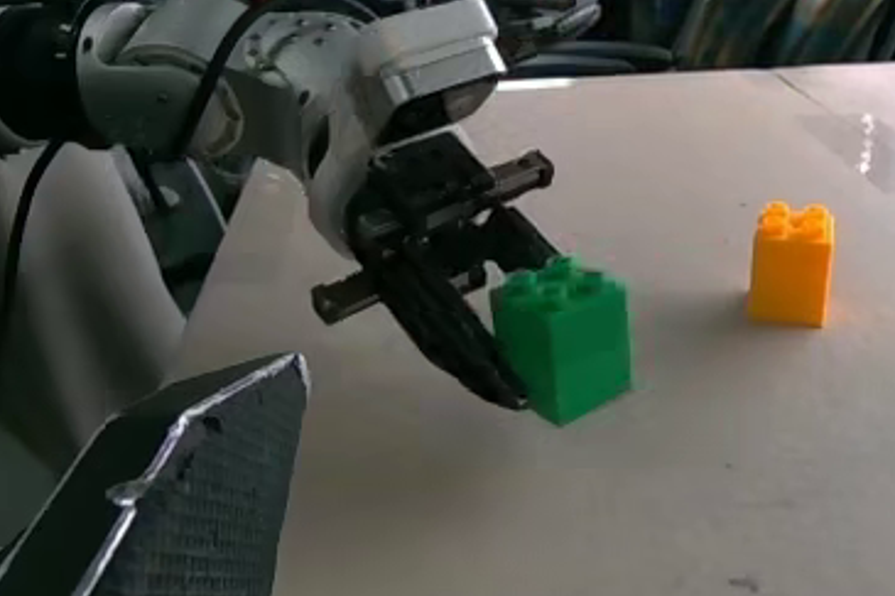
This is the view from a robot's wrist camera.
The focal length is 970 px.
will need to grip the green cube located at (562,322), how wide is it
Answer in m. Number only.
0.043
